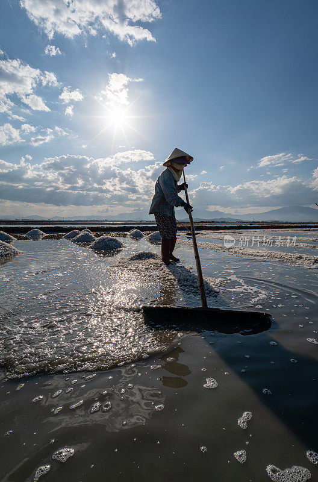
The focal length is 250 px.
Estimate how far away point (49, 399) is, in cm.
141.0
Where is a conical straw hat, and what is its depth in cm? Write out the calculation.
Position in the image: (177, 155)
Edge pixels: (165, 159), (191, 155)
Apparent span = √((191 − 165)² + (159 − 155)²) = 26 px
Real span ≈ 37.9 cm
Distance = focal length × real span / apparent span = 250 × 37.9 / 26 = 364.4 cm
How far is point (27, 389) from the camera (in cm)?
145.3
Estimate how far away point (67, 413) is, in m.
1.35
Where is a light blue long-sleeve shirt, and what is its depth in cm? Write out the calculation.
Position in the image: (165, 194)
Edge pixels: (163, 214), (168, 170)
Apparent span = √((168 − 163)² + (214 − 170)²) = 44 px
Real span ≈ 65.7 cm
Distance = focal length × real span / apparent span = 250 × 65.7 / 44 = 373.3 cm
